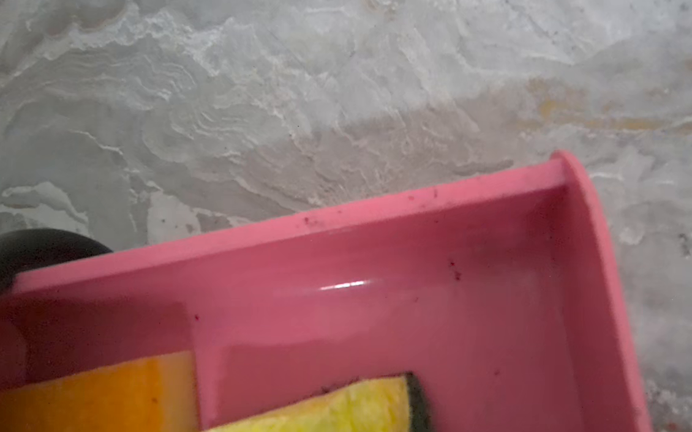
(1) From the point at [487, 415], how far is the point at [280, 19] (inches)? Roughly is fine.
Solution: Best guess: 6 inches.
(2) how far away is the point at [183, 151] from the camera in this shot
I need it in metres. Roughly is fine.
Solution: That's 0.17 metres.
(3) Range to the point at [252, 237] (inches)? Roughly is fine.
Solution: It's 4 inches away.
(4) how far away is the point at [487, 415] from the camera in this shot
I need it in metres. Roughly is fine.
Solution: It's 0.10 metres away.
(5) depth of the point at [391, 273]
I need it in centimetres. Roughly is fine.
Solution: The point at [391, 273] sits about 12 centimetres away.
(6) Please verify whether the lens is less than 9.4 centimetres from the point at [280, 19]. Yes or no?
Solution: No
